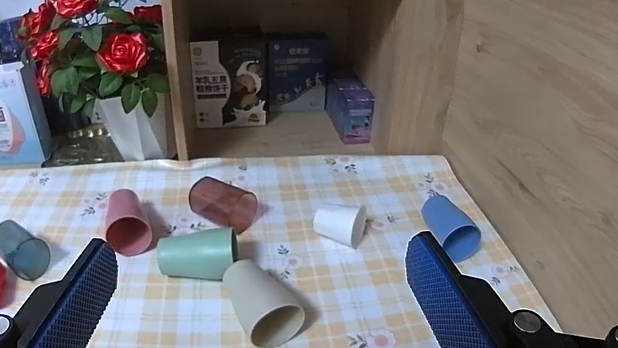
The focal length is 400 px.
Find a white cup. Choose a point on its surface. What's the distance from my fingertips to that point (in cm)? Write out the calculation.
Where the fingertips would meet: pixel (260, 248), depth ≈ 12.9 cm
White cup: pixel (340, 223), depth ≈ 56.8 cm
Ahead = object depth − fingertip depth = 56.8 − 12.9 = 43.9 cm
Right of the fingertips ≈ 12.1 cm
Down from the fingertips ≈ 8.7 cm
Straight-line distance = √(ahead² + right² + down²) = √(43.9² + 12.1² + 8.7²) = 46.4 cm
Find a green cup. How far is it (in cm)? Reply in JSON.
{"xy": [201, 255], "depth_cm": 50.5}
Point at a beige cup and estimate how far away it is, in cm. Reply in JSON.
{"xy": [255, 287], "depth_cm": 44.7}
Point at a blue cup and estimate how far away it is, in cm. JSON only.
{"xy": [453, 229], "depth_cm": 51.4}
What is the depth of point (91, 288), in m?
0.094
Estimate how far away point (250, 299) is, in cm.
43.4
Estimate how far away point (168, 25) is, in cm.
64.5
